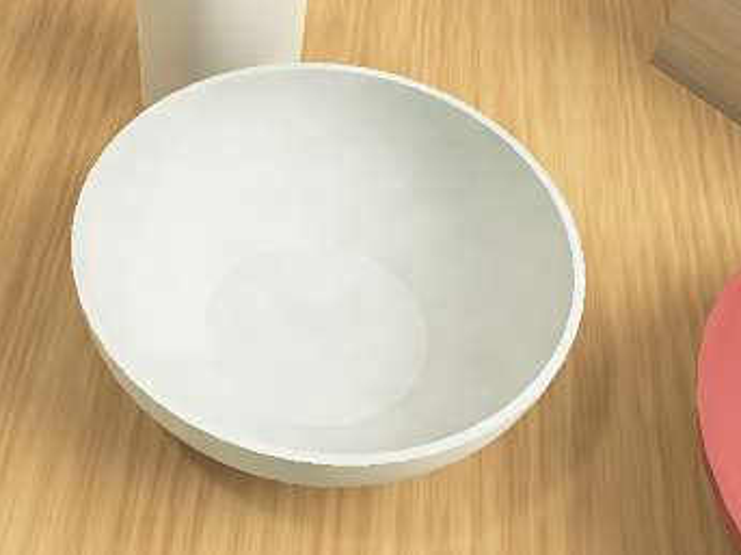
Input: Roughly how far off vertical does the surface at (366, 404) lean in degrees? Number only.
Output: 89
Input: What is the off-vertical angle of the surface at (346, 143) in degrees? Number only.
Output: 36
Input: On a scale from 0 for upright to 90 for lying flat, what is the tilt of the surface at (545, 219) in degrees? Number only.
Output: 8
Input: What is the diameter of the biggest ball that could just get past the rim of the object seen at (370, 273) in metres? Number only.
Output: 0.139
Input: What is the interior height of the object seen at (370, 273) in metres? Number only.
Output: 0.045
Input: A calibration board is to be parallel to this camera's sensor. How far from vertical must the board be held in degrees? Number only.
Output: 51
